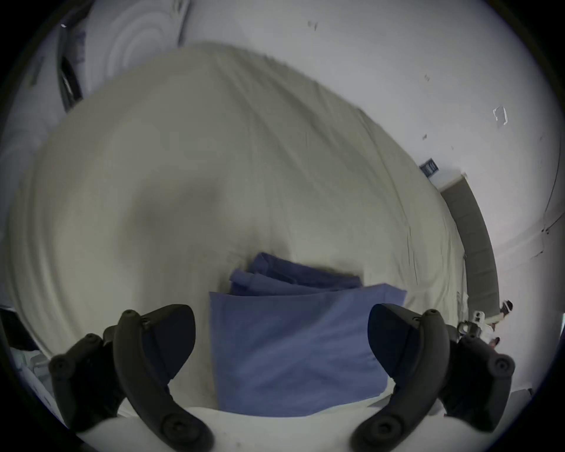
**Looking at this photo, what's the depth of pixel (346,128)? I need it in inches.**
Its depth is about 18.1 inches.

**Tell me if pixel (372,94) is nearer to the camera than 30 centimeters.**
No.

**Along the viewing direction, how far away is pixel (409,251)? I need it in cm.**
Estimated at 34.1 centimeters.

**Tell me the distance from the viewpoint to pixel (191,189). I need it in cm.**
18.1 centimeters or so.

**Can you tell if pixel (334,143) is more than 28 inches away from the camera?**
No.

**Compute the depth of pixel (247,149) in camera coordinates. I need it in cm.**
Pixel (247,149) sits about 23.8 centimeters away.

